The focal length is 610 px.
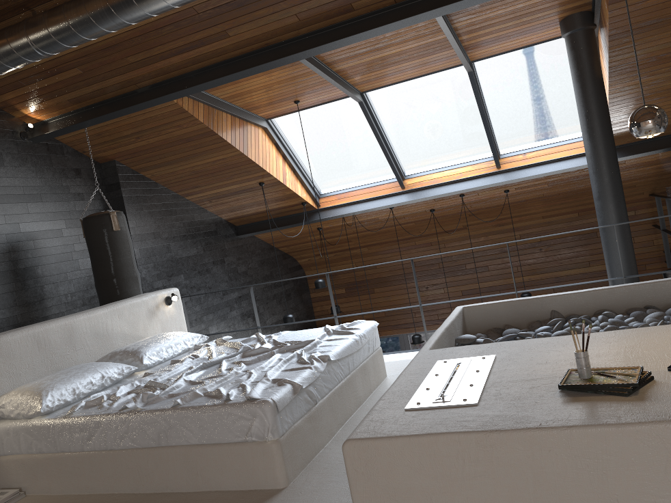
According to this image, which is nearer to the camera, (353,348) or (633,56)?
(353,348)

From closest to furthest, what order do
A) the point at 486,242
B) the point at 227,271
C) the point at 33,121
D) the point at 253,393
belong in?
the point at 253,393 < the point at 33,121 < the point at 227,271 < the point at 486,242

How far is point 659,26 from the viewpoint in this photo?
17.2 ft

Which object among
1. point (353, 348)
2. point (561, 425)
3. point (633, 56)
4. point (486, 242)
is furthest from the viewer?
point (486, 242)

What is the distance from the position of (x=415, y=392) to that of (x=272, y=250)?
781cm

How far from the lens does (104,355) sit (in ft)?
15.1

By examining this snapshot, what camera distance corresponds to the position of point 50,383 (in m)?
3.63

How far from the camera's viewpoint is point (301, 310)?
11017 mm

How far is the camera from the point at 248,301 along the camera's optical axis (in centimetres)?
933

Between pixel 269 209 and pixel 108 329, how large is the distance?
172 inches

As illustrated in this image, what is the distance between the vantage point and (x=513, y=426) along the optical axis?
82.4 inches

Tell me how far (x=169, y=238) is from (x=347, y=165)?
2603 mm

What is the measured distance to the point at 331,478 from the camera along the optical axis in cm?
289

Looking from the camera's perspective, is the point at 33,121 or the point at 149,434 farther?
the point at 33,121

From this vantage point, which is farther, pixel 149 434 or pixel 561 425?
pixel 149 434

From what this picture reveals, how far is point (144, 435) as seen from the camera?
3.14m

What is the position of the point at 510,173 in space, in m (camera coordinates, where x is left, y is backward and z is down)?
(-2.27, -7.90, -1.02)

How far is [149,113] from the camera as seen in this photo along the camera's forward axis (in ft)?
20.1

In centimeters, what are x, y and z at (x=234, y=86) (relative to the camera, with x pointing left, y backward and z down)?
(107, -641, -175)

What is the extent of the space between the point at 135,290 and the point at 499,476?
4.71 meters

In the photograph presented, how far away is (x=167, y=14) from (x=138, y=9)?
58 cm

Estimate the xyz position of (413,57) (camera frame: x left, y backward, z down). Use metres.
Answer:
(-0.81, -6.36, -2.04)

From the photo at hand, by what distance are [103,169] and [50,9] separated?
2848 mm
